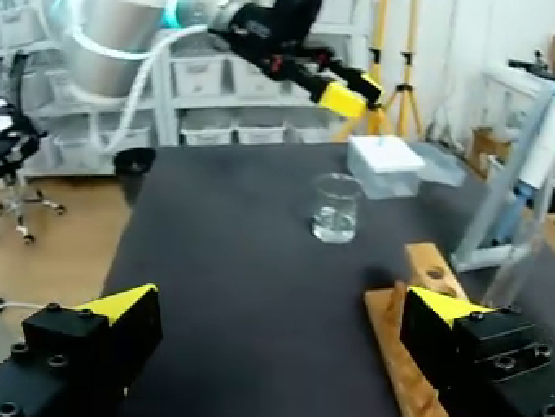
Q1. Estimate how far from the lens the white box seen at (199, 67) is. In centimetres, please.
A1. About 175.5 centimetres.

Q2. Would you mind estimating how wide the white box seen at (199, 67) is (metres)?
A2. About 0.262 metres.

